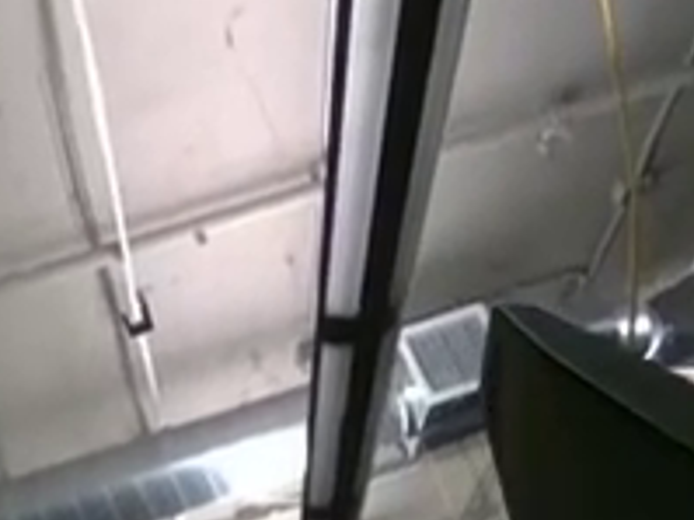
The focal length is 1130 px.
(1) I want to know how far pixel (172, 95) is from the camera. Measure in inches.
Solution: About 116.5 inches
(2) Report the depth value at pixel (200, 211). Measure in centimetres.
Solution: About 341.7 centimetres
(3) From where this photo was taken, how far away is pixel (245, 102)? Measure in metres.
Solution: About 3.103 metres
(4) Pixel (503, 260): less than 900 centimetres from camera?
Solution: Yes
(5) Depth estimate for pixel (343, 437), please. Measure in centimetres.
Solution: About 301.3 centimetres
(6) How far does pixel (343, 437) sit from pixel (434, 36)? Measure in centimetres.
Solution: About 152.8 centimetres
